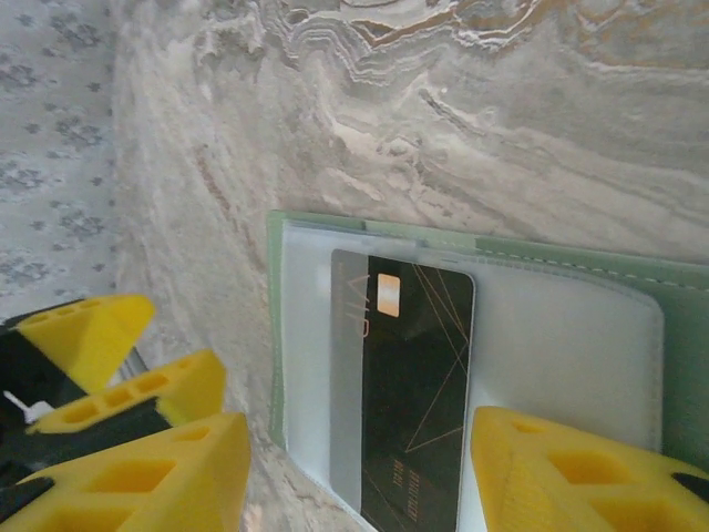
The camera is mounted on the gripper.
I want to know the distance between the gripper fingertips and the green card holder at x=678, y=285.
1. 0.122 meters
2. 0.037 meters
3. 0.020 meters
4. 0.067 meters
4. 0.067 meters
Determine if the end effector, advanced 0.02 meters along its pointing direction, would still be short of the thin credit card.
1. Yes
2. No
1. Yes
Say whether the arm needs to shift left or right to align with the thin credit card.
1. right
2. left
1. right
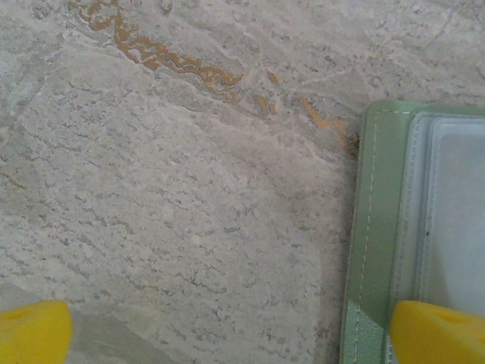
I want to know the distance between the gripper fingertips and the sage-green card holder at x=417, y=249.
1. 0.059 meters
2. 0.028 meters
1. 0.059 meters
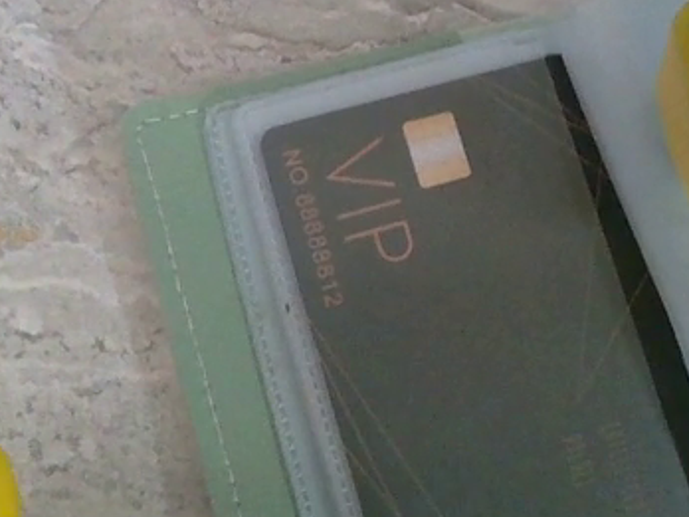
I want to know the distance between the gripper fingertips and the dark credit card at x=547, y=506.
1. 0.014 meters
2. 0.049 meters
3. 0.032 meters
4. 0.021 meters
3. 0.032 meters
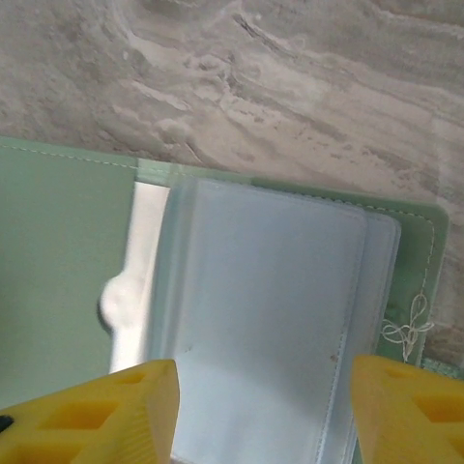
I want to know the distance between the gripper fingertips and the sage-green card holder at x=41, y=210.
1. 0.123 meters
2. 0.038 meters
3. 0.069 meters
1. 0.123 meters
